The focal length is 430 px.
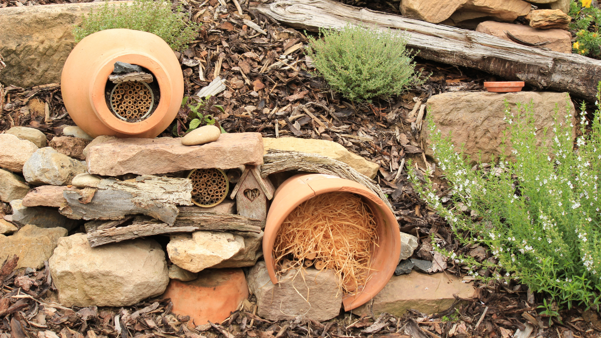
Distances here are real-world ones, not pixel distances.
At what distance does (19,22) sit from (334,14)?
9.85 ft

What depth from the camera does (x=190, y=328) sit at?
2.67 metres

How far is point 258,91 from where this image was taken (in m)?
4.09

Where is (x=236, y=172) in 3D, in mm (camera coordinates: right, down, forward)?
(-441, 24, 2988)

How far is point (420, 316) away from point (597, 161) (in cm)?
148

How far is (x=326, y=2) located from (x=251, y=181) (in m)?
2.81

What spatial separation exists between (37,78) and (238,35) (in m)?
1.92

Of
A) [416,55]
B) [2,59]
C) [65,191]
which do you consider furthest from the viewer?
[416,55]

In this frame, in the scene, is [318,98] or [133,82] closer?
[133,82]

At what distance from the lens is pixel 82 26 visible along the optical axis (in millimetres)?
3746

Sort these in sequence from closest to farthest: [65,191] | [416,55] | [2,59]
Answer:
1. [65,191]
2. [2,59]
3. [416,55]

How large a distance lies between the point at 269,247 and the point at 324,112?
1756 mm

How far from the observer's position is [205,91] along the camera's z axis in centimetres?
394

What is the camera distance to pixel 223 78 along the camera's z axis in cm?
414

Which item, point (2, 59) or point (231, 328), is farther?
point (2, 59)

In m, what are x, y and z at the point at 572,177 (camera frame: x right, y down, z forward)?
(1.69, 0.05, 2.70)

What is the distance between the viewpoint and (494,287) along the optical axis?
2904 millimetres

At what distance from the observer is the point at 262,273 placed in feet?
9.49

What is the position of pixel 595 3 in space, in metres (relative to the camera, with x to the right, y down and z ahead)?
(3.51, -1.97, 5.15)

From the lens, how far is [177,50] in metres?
4.20

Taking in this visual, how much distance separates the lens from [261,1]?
4879 millimetres

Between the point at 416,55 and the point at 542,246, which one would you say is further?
the point at 416,55

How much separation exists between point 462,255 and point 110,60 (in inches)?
101
